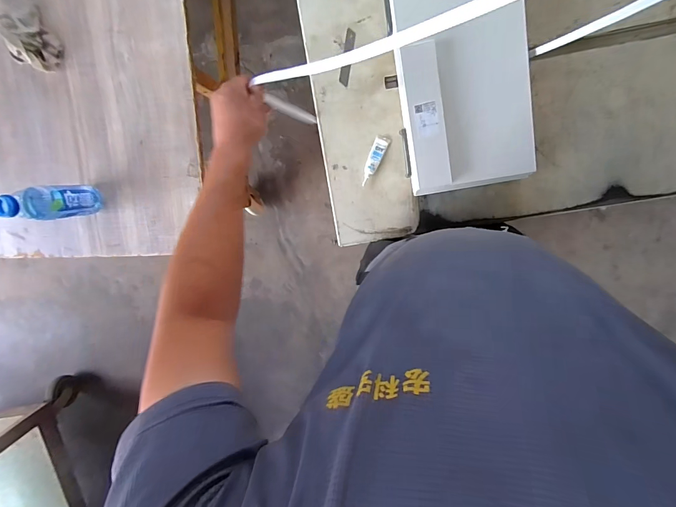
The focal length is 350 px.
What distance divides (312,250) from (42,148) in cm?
93.0

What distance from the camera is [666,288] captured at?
4.366 feet

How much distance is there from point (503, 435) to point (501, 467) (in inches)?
0.67

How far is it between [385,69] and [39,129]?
2.421 ft

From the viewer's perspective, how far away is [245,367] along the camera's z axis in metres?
1.49

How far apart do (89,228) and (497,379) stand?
0.88 m

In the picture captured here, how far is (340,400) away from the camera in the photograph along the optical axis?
247mm

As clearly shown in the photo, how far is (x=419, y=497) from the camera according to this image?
0.608 feet

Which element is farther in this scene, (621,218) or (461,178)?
(621,218)

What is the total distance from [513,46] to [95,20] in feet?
2.60

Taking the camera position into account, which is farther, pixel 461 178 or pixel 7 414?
pixel 7 414

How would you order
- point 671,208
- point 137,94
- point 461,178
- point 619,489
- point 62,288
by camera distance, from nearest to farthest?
point 619,489 < point 461,178 < point 137,94 < point 671,208 < point 62,288

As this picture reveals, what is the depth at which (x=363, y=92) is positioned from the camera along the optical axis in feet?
2.21

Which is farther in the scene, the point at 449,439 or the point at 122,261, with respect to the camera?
the point at 122,261

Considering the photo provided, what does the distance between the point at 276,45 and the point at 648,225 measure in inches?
61.83

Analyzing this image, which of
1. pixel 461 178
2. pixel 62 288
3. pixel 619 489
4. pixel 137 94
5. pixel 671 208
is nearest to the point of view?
pixel 619 489

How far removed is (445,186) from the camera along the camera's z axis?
2.036ft

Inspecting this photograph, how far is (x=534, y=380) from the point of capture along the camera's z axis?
0.745 feet

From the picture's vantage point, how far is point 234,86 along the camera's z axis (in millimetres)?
480

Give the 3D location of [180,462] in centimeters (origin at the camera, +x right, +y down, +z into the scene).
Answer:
(-11.2, 14.8, 25.1)

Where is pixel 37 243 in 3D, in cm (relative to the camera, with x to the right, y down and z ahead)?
(-68.8, -2.5, 79.9)

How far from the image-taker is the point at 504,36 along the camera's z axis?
1.847 ft

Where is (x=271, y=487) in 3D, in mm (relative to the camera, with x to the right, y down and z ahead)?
(-39, 137, 208)
